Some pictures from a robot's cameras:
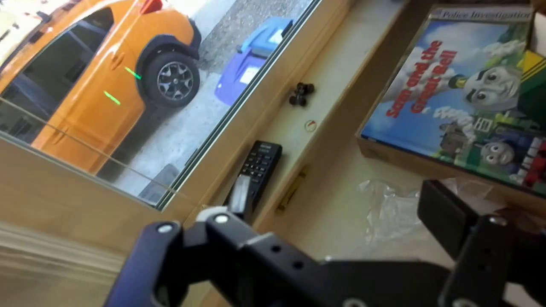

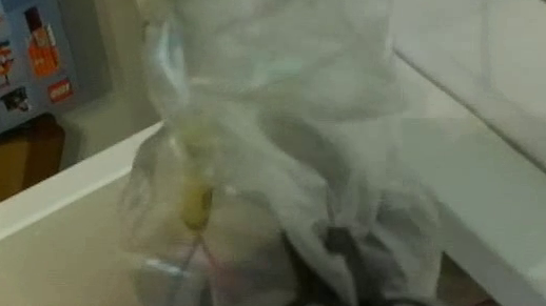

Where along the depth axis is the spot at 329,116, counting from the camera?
Maybe 169mm.

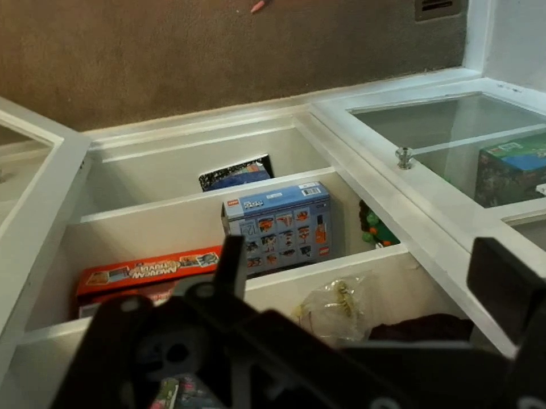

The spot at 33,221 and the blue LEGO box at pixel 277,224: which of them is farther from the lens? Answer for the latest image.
The blue LEGO box at pixel 277,224 sits farther back.

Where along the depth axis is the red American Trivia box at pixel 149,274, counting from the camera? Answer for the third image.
Around 756mm.

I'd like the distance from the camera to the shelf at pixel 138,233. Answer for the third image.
The shelf at pixel 138,233 sits about 771mm away.

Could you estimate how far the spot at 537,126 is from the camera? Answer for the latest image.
I'd estimate 854mm.

